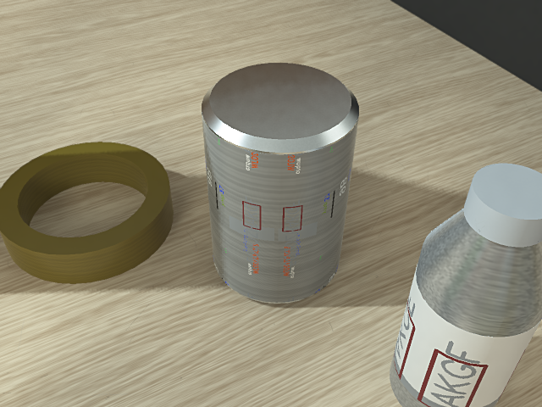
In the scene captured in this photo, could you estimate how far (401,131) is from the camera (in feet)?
1.46

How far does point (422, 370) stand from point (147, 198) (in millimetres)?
185

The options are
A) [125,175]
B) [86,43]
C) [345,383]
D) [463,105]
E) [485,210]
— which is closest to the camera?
[485,210]

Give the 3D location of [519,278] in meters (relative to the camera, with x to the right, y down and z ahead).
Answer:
(0.088, 0.026, 0.207)

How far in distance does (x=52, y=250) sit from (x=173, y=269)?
0.07 metres

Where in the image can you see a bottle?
(473, 295)

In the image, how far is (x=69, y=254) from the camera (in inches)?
12.39

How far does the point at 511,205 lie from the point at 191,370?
6.80 inches

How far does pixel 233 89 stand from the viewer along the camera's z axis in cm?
27.8

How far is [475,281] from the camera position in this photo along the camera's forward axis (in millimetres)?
211

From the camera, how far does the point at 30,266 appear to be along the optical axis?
0.33 m

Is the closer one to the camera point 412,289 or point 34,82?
point 412,289

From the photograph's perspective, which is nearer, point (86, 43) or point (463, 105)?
point (463, 105)

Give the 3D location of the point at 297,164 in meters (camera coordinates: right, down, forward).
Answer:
(0.012, -0.017, 0.253)

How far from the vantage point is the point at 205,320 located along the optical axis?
0.31 m

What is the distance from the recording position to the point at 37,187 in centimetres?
37.0

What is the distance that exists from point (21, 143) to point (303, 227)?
25.2 centimetres

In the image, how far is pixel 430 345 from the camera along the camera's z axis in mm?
239
